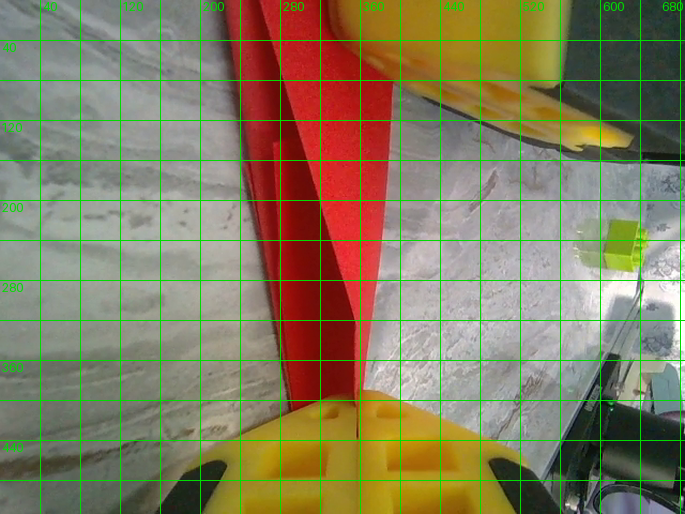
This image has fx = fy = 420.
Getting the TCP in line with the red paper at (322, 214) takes 0.6 centimeters left and 4.5 centimeters up.
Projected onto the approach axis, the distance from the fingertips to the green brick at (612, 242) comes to 23.6 centimeters.
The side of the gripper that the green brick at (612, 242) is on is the right.
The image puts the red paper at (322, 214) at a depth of 7.7 centimeters.
